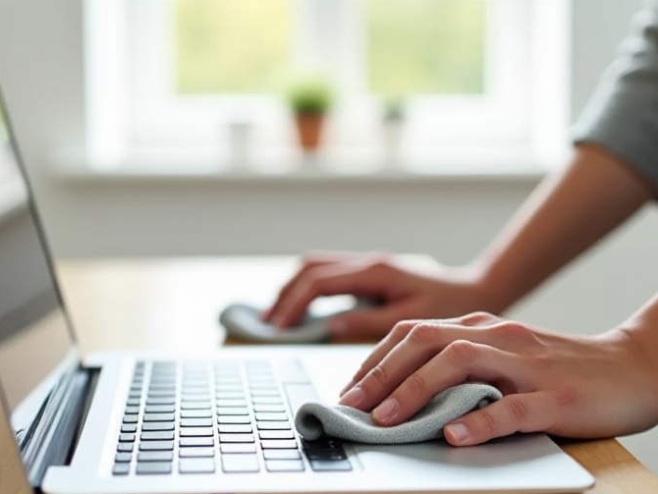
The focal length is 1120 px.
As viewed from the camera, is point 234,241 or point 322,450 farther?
point 234,241

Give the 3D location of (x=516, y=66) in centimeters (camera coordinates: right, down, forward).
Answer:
(44, -43, 268)

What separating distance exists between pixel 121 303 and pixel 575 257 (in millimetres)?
461

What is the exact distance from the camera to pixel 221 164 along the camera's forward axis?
2.52 m

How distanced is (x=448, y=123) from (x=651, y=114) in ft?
5.43

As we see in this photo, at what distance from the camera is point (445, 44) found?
108 inches

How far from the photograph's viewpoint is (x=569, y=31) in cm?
241

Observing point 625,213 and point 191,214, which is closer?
point 625,213

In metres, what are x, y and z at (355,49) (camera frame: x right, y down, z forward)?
(0.06, -0.47, 2.70)

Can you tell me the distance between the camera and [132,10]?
2643mm

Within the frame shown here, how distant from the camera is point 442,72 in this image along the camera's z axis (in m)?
2.74

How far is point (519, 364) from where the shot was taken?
2.02ft

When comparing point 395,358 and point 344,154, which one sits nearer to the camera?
point 395,358

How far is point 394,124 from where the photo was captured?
8.23 ft

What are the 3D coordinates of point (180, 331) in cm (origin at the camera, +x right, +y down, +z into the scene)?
(-13, 8, 100)

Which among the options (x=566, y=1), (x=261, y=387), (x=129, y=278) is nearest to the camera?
(x=261, y=387)

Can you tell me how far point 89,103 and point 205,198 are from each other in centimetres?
32

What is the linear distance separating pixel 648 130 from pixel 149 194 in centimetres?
156

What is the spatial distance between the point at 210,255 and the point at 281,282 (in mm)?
1194

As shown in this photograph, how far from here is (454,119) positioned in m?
2.71

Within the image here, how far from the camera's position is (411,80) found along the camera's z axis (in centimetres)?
274

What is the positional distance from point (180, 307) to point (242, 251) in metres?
1.36

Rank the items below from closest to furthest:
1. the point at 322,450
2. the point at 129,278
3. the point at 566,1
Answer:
the point at 322,450 < the point at 129,278 < the point at 566,1
